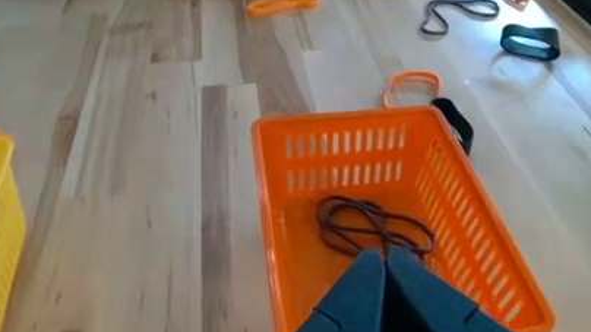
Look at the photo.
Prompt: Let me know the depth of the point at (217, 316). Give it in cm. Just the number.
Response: 24.7

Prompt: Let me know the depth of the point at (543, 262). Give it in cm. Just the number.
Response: 26.8

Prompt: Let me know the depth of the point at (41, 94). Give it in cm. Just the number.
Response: 38.7

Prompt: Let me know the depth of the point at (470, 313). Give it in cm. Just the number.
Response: 6.9

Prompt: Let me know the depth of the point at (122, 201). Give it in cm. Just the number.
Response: 30.7

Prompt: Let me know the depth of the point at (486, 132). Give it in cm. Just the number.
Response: 35.5

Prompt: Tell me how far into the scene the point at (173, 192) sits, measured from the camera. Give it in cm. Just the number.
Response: 31.2

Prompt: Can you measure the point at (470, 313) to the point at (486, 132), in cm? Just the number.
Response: 31.5

